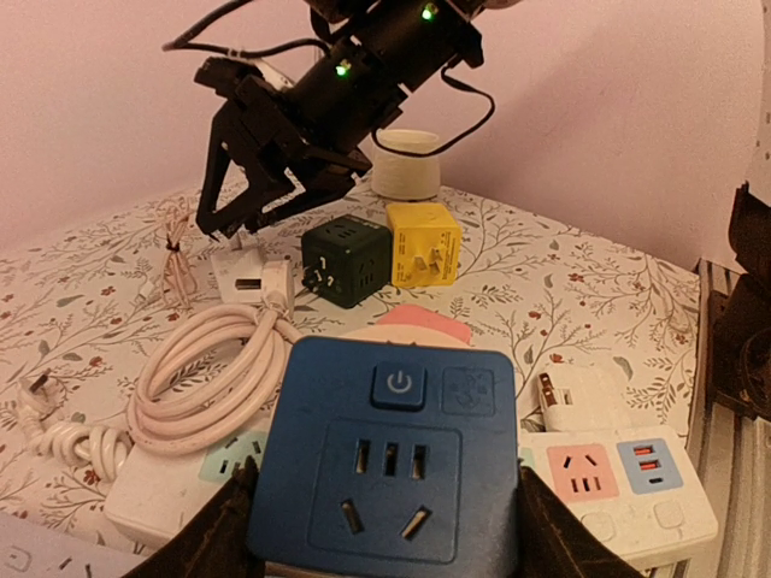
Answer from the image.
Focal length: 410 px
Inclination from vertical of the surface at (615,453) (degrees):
89 degrees
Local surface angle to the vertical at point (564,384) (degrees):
89 degrees
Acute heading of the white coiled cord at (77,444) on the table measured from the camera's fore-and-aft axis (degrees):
74 degrees
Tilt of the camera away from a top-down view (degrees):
58 degrees
